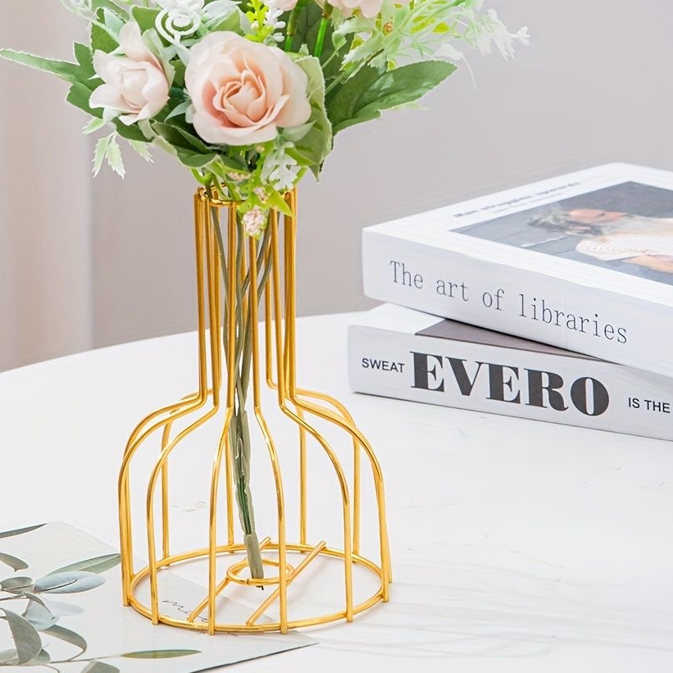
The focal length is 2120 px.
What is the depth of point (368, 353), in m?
1.338
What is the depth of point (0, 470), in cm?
121.6
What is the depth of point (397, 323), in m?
1.331
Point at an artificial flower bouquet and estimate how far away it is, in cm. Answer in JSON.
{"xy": [252, 20], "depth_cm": 91.3}
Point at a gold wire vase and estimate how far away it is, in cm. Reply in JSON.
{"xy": [225, 460], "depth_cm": 108.2}
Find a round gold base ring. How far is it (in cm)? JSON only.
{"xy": [275, 581], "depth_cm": 102.9}
